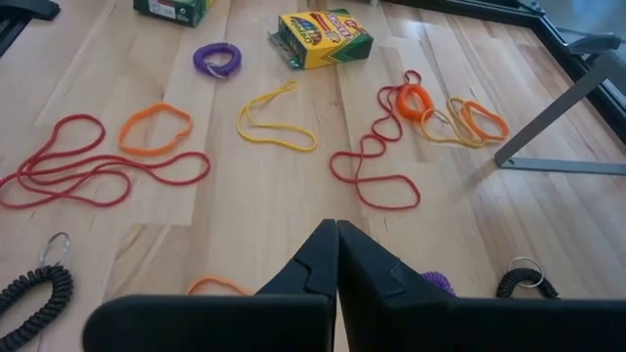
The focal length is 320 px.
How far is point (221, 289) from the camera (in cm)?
21.9
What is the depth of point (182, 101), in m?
0.309
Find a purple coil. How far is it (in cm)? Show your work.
Location: (209, 68)
Edges: (194, 60), (241, 60)
Apparent size = 241 - 194 = 47 px
True size ≈ 5.0 cm
Distance = focal length * true size / apparent size = 320 * 5.0 / 47 = 34.0 cm
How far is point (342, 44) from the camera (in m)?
0.375
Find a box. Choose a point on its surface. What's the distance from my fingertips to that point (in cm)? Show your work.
Where the fingertips would meet: pixel (340, 232), depth ≈ 10.9 cm
Box: pixel (320, 38), depth ≈ 37.0 cm
Ahead = object depth - fingertip depth = 37.0 - 10.9 = 26.1 cm
Right of the fingertips ≈ 0.1 cm
Down from the fingertips ≈ -18.2 cm
Total distance = sqrt(ahead^2 + right^2 + down^2) = sqrt(26.1^2 + 0.1^2 + (-18.2)^2) = 31.8 cm
